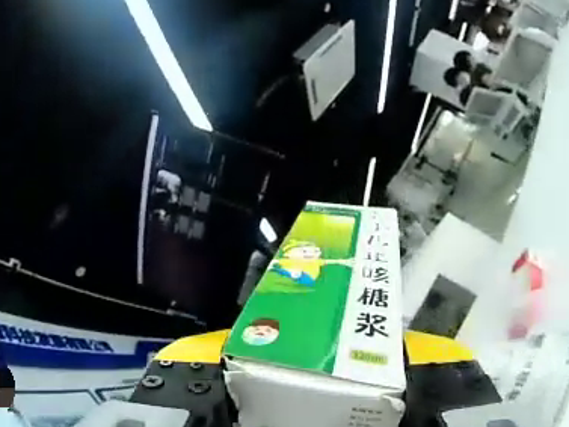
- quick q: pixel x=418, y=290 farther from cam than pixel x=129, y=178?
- No
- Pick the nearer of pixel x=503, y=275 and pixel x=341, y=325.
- Pixel x=341, y=325
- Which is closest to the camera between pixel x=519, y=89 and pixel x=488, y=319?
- Pixel x=488, y=319
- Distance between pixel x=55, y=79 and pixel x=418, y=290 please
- 247 cm
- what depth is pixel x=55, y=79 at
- 135 cm
